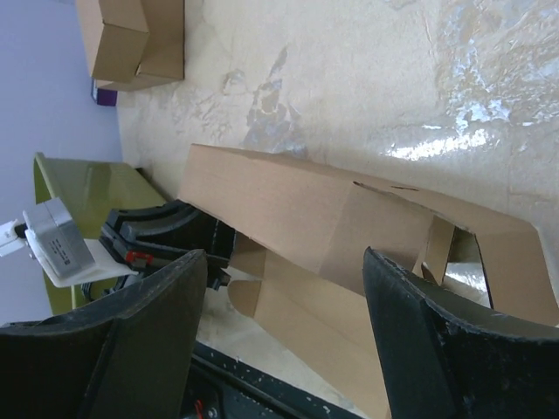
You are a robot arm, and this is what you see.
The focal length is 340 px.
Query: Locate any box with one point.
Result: (288, 210)
